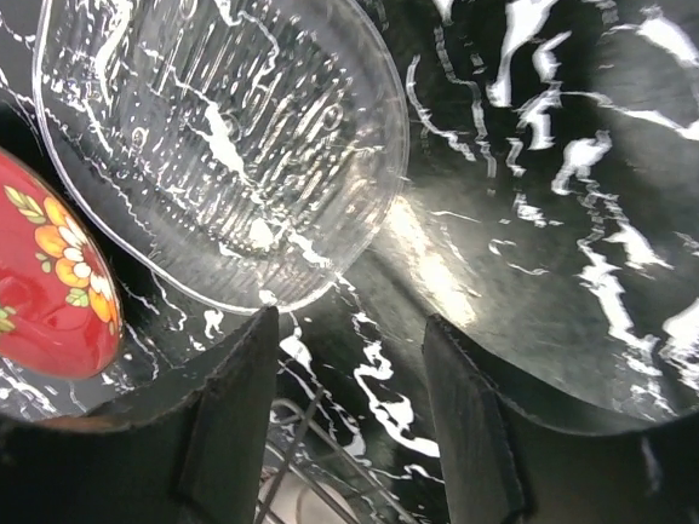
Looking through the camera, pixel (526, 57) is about 6 inches away.
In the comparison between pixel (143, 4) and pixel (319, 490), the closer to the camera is pixel (143, 4).
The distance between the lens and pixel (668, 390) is 7 inches.
